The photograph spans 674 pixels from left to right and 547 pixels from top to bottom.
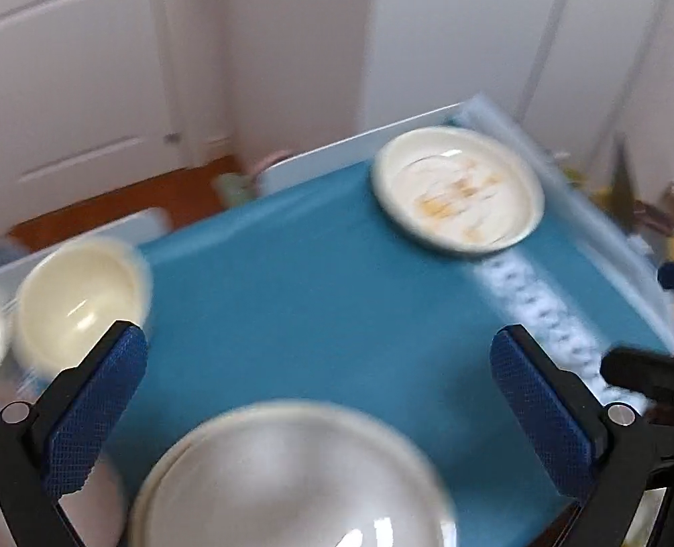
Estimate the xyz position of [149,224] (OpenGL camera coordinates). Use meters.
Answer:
(-0.179, 0.044, -0.361)

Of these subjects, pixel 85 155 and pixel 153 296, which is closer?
pixel 153 296

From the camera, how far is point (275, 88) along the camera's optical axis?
2.869 ft

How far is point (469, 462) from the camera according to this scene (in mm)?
306

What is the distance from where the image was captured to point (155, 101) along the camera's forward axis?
3.739ft

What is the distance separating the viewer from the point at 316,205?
16.49 inches

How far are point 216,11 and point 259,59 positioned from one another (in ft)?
1.130

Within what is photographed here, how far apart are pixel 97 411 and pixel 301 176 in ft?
1.225

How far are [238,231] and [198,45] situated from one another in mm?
1012

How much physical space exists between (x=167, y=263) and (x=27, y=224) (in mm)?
1317

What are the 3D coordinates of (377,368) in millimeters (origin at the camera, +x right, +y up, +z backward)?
(35, -82, -346)

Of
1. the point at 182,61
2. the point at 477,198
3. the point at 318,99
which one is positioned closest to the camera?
the point at 477,198

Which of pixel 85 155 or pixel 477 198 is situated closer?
pixel 477 198

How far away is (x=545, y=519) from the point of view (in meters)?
0.274

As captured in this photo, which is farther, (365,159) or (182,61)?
(182,61)

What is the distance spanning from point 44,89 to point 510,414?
1294 millimetres

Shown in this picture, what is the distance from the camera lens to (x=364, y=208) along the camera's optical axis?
43.0cm

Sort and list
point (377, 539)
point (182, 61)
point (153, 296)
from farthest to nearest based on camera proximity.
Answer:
point (182, 61), point (153, 296), point (377, 539)

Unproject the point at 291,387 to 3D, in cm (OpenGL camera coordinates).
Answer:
(-3.7, -9.4, -32.8)

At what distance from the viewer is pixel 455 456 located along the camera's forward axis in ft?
1.009

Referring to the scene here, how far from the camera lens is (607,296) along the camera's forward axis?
1.362ft

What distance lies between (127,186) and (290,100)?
87.1cm

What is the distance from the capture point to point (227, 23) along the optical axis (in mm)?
981
